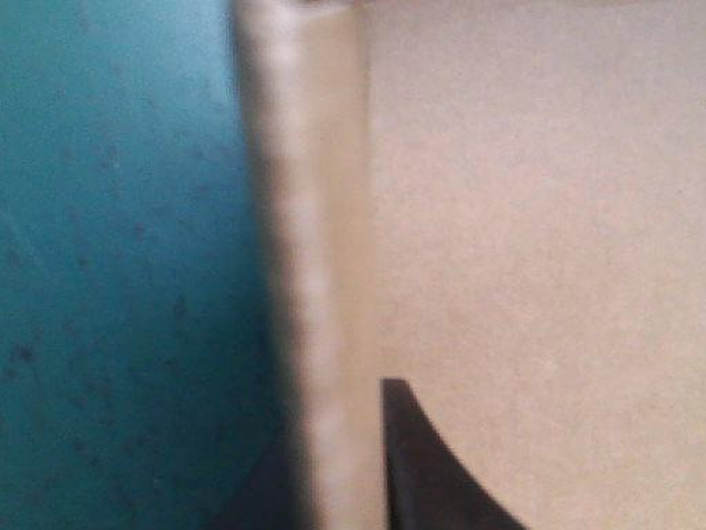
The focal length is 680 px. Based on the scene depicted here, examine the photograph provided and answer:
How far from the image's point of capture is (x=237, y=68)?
166 mm

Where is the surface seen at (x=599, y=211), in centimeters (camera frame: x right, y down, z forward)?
(6.3, -1.4, 17.6)

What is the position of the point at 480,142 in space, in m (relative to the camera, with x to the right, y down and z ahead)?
(0.032, -0.031, 0.171)

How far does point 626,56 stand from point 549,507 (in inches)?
4.62

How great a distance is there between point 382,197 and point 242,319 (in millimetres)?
48

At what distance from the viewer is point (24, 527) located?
0.590 feet

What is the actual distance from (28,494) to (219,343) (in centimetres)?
6.3

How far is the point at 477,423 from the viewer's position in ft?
0.583

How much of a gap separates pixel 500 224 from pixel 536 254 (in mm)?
12

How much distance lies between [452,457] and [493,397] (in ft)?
0.293

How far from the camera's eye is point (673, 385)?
18.2 centimetres

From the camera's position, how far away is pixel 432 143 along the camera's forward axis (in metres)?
0.170

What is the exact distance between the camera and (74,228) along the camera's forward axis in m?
0.170

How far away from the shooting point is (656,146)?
174mm

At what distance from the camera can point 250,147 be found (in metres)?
0.169

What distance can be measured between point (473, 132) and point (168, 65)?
0.077m

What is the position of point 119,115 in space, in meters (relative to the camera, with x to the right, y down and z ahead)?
(-0.057, -0.036, 0.167)

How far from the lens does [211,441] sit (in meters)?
0.181
